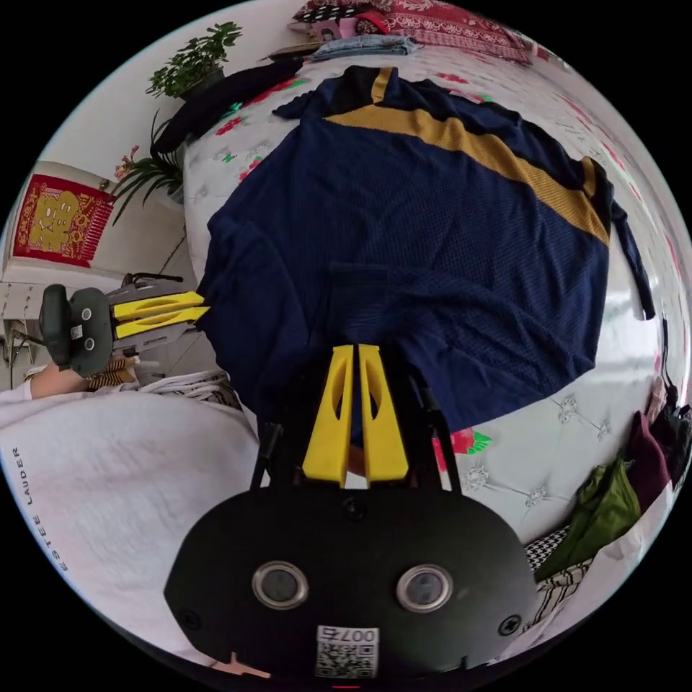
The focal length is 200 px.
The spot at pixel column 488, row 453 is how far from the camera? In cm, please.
18.8 centimetres
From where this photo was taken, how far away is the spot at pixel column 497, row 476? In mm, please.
186 millimetres
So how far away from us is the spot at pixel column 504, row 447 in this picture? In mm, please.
185 millimetres
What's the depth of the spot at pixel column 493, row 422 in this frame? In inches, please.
7.4 inches
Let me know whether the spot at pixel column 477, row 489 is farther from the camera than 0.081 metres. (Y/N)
Y
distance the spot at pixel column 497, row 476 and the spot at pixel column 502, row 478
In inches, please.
0.5 inches
